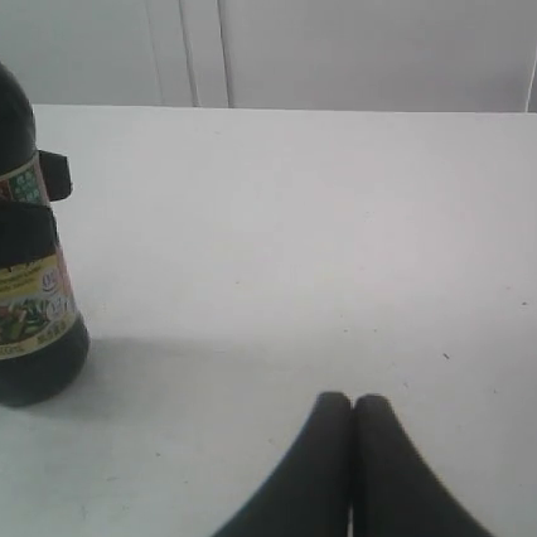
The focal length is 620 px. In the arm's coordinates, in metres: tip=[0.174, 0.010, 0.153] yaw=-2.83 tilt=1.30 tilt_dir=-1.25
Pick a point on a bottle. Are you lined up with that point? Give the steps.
Bottle: pixel (8, 317)
Spot straight below the gripper: below the image
Error right in the image: about -0.166 m
Error up in the image: about 0.155 m
Image right, in the arm's axes = (cos(yaw), sin(yaw)) = (cos(-2.83), sin(-2.83)) = (-0.952, -0.307)
Image up, in the arm's axes = (-sin(yaw), cos(yaw)) = (0.307, -0.952)
Move = error right * image right + error up * image up = -0.166 * (-0.952, -0.307) + 0.155 * (0.307, -0.952) = (0.206, -0.097) m
Goal = tip + move = (0.174, 0.010) + (0.206, -0.097) = (0.380, -0.087) m
Distance to move = sqrt(0.206^2 + (-0.097)^2) = 0.228 m
Lined up (within 0.02 m)? 0.228 >= 0.02, so no
